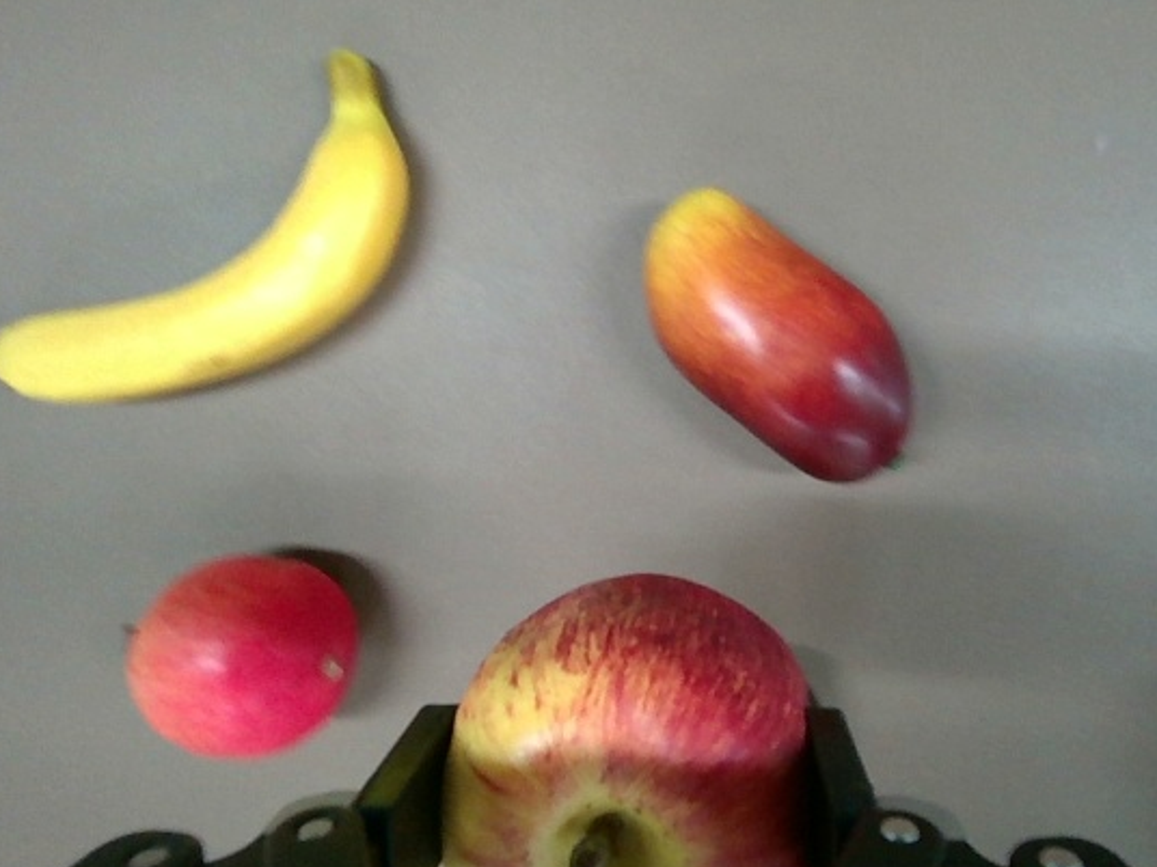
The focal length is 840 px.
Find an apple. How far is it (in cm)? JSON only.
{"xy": [624, 764], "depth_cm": 12.7}
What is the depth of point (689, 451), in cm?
34.5
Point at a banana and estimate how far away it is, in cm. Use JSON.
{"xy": [260, 307], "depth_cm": 30.6}
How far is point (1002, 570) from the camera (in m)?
0.35
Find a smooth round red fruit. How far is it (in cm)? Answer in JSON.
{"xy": [247, 650], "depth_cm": 29.5}
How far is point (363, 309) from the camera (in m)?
0.34
